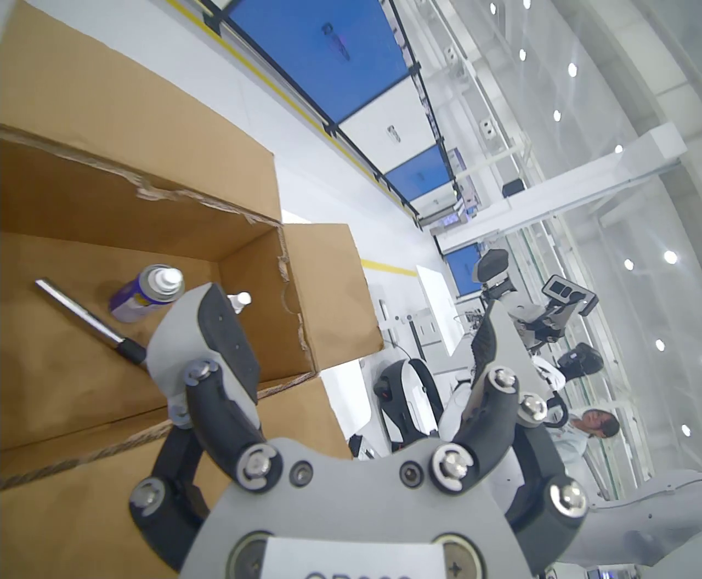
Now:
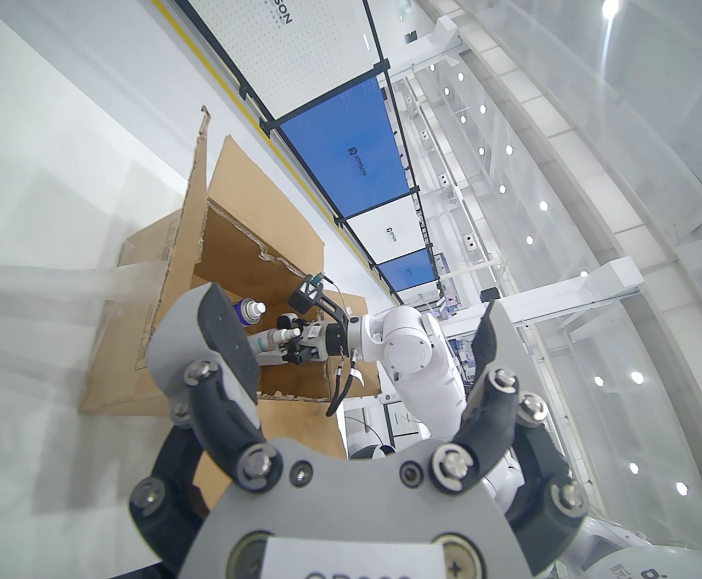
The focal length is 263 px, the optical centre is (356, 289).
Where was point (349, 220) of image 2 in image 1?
[341, 125]
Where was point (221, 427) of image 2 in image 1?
on the gripper
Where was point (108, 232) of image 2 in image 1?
out of view
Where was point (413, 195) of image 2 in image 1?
[415, 79]
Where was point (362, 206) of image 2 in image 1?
[355, 104]
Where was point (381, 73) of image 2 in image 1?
out of view
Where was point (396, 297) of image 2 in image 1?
[410, 208]
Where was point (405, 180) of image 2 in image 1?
[403, 62]
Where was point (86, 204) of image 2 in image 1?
out of view
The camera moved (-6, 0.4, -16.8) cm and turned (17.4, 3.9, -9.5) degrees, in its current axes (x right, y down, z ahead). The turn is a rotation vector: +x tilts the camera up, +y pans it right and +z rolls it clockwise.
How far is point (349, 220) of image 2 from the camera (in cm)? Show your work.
Same point in image 1: (341, 125)
Lens distortion: small
Without the rotation = (341, 125) rotated by (-17.4, -3.9, 9.5) degrees = (344, 219)
Shift in x = 344 - 349 = -5 px, too small to triangulate
Depth ≈ 360.6 cm
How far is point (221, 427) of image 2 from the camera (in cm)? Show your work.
Same point in image 1: it moves with the camera, so can't triangulate
Depth ≈ 6.6 cm
